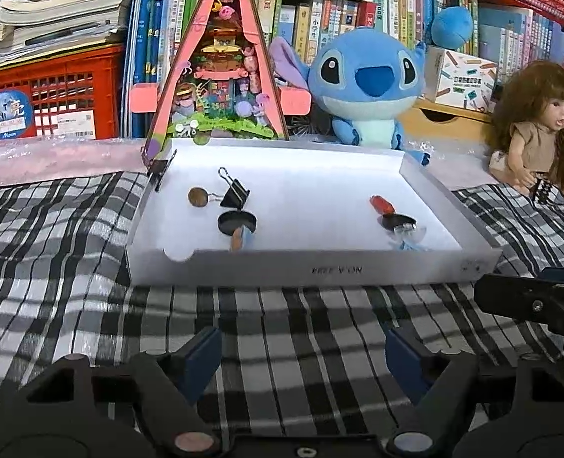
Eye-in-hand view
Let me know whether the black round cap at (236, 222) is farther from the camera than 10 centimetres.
yes
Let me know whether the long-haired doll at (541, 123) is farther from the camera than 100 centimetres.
no
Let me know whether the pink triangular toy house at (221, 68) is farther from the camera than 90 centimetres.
no
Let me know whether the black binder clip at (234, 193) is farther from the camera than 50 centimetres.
no
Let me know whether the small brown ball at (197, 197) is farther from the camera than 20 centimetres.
yes
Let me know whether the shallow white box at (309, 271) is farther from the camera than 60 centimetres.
no
